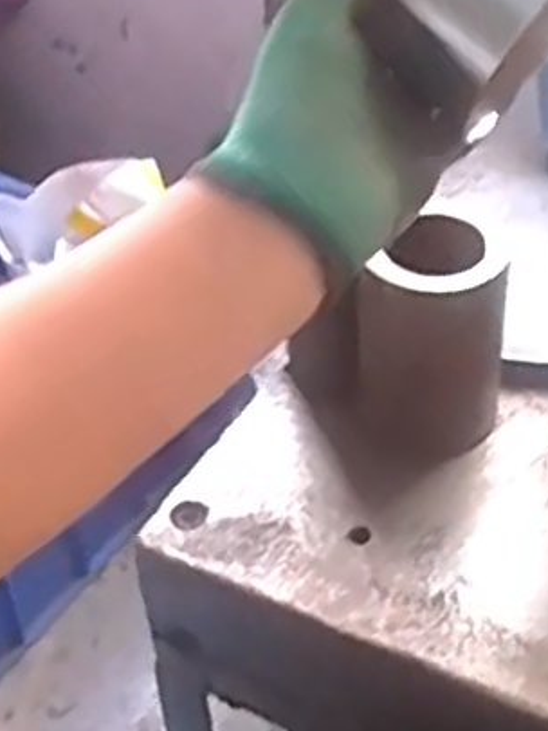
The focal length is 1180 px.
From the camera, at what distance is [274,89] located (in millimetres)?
441

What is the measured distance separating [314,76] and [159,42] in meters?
1.134

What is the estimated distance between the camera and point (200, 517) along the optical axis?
0.704m

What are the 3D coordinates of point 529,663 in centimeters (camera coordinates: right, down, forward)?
(13.4, 15.6, 61.0)

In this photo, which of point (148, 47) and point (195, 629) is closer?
point (195, 629)

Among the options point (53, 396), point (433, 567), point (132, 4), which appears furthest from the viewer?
point (132, 4)

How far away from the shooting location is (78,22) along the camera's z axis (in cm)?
147.8

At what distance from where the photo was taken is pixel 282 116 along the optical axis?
441mm

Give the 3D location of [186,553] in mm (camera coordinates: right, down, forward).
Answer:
(-48, 106, 682)

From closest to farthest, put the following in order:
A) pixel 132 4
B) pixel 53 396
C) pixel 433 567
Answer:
pixel 53 396
pixel 433 567
pixel 132 4

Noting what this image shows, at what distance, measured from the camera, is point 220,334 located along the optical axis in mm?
440

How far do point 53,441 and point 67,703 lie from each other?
2.456 feet

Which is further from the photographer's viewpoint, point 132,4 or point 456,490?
point 132,4

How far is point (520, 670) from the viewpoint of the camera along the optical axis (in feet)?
1.997

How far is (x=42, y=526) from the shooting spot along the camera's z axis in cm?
43.4

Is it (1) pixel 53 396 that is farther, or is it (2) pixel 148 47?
(2) pixel 148 47

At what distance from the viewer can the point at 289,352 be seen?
789mm

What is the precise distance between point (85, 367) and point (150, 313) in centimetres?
3.0

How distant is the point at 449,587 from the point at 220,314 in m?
0.279

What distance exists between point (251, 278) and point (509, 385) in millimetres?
356

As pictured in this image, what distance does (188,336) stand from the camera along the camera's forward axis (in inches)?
17.16

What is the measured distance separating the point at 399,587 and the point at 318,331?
198mm

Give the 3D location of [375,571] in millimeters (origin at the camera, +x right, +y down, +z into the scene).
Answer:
(58, 115, 661)
